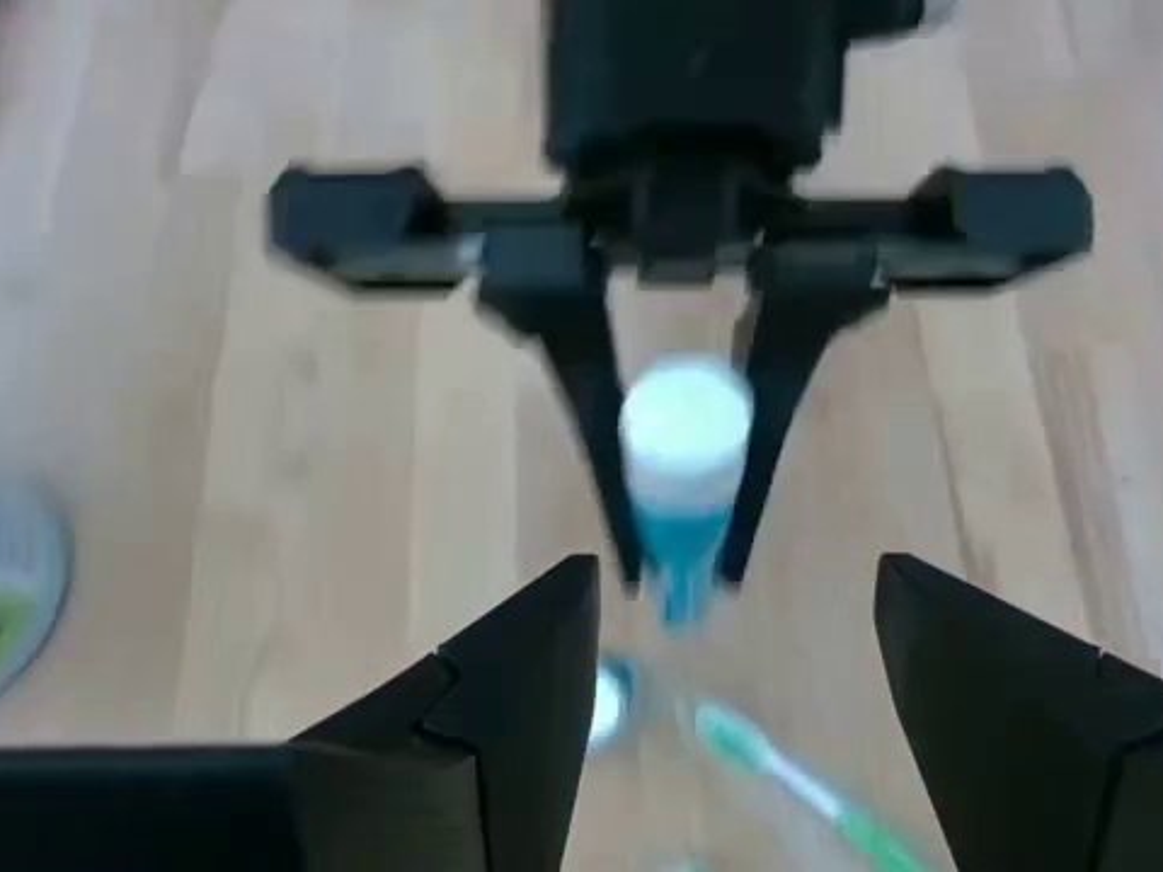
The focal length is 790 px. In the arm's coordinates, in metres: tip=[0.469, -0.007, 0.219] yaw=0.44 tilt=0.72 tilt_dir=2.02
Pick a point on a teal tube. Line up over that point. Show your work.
Teal tube: at (677, 485)
Going straight down, the gripper lands at: (697, 692)
Error right in the image ~ -0.008 m
Error up in the image ~ 0.020 m
Image right, in the arm's axes = (cos(yaw), sin(yaw)) = (cos(0.44), sin(0.44)) = (0.905, 0.426)
Image up, in the arm's axes = (-sin(yaw), cos(yaw)) = (-0.426, 0.905)
Move = error right * image right + error up * image up = -0.008 * (0.905, 0.426) + 0.020 * (-0.426, 0.905) = (-0.016, 0.015) m
Goal = tip + move = (0.469, -0.007) + (-0.016, 0.015) = (0.453, 0.008) m
Length of the move = sqrt((-0.016)**2 + 0.015**2) = 0.022 m
Lined up to begin with (within 0.02 m)? 0.022 >= 0.02, so no
